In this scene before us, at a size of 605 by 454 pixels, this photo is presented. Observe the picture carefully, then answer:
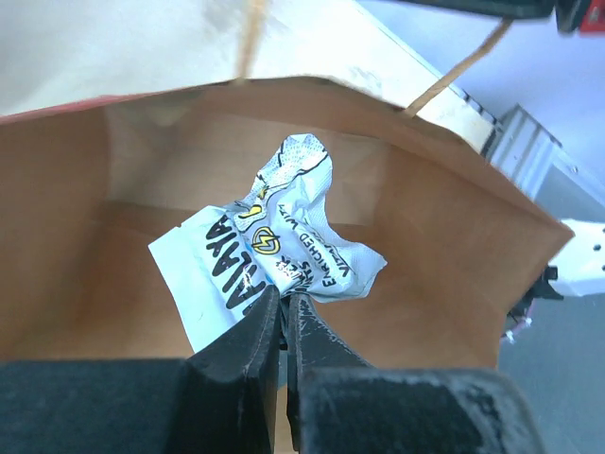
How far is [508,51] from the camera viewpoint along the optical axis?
515mm

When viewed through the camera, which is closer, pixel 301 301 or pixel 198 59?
pixel 301 301

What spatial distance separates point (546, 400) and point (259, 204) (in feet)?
1.739

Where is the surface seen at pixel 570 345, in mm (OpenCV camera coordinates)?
(368, 161, 508)

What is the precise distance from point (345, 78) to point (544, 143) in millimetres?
337

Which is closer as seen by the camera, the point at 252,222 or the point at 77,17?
the point at 252,222

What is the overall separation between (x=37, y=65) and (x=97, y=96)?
0.225 feet

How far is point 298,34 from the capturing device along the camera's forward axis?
0.507 metres

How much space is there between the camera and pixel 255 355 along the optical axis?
8.0cm

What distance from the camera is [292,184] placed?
5.48 inches

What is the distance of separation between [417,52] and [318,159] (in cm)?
53.4

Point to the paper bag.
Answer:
(86, 246)

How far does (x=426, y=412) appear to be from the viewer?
3.1 centimetres

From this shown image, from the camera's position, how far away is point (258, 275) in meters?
0.140

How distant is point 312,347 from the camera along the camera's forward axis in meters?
0.084

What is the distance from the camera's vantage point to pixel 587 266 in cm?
31.8

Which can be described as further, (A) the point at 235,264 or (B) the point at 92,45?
(B) the point at 92,45

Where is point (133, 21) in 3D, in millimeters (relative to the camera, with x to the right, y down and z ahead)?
(-213, -256, 446)

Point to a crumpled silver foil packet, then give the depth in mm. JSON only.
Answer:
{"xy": [285, 228], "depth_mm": 137}
